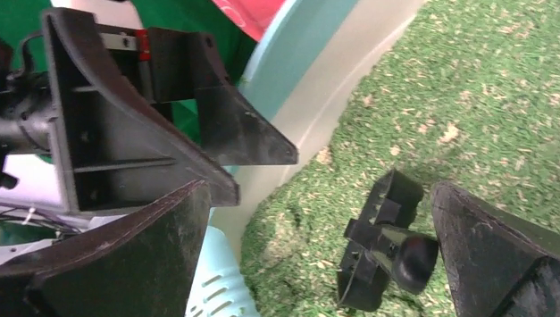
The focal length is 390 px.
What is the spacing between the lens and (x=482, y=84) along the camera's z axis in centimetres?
30.0

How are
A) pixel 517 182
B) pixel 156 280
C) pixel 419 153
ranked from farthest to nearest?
pixel 419 153, pixel 517 182, pixel 156 280

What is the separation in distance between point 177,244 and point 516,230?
0.095 m

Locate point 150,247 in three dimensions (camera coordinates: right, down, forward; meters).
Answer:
(-0.033, 0.023, 0.105)

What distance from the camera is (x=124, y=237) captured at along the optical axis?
0.314ft

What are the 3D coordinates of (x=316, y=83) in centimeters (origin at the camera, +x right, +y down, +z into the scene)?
(3.5, -7.1, 36.3)

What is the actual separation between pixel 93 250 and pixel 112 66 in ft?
0.425

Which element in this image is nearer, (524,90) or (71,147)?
(71,147)

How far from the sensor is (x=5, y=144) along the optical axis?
0.871ft

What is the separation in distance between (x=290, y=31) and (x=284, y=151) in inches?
3.82

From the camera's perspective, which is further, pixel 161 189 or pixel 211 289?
pixel 211 289

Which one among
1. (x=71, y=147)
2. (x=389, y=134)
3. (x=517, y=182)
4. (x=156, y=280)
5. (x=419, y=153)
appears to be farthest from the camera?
(x=389, y=134)

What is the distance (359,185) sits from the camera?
0.362m

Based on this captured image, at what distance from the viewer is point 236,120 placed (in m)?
0.281

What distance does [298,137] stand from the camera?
0.390 meters

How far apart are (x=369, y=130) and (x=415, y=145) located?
0.173 ft

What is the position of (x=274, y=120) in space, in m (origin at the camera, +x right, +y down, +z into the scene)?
(-0.004, -0.036, 0.366)

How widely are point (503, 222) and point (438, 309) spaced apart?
20.7 cm

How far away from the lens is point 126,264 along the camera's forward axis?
0.093 meters

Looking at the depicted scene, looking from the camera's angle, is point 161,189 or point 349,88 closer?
point 161,189

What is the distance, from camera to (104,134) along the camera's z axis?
0.201m

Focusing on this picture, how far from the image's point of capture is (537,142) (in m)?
0.263

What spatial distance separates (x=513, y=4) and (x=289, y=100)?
20.7cm
